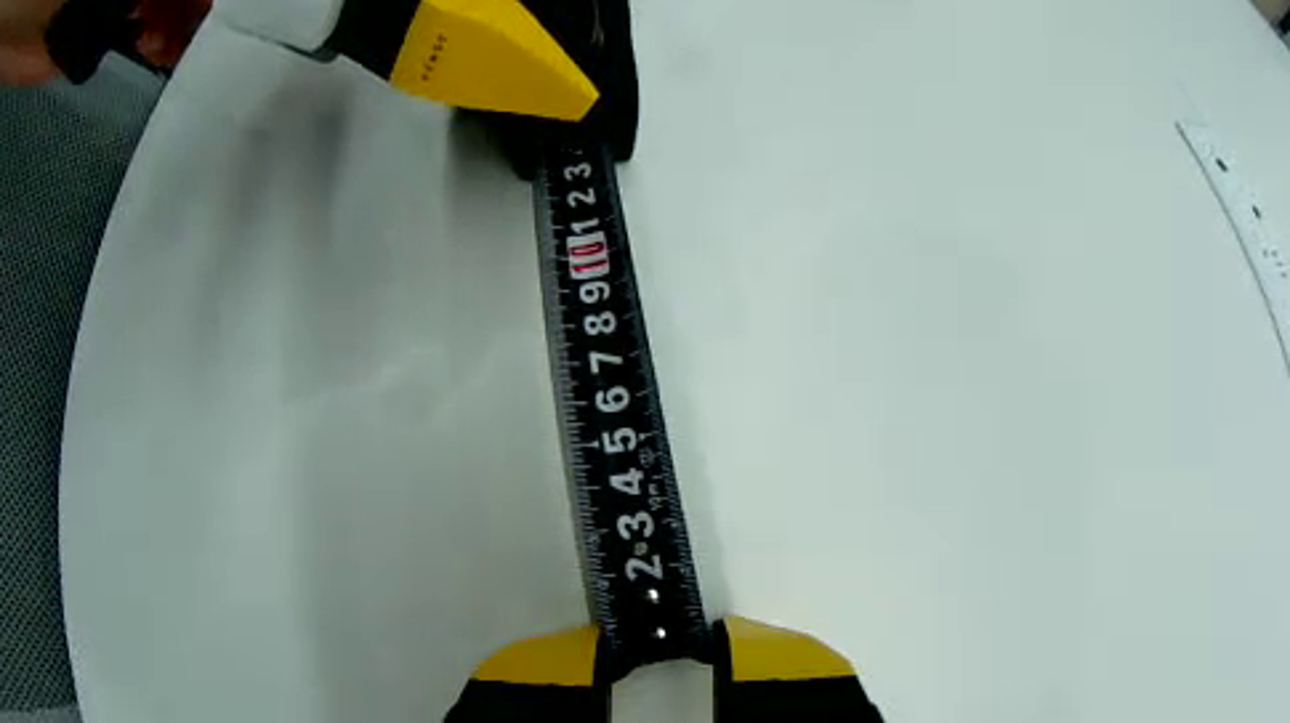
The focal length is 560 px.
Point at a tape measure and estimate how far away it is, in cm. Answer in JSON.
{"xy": [634, 538], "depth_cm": 11.5}
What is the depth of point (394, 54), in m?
0.10
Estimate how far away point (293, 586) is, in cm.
12.6
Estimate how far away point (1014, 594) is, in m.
0.12
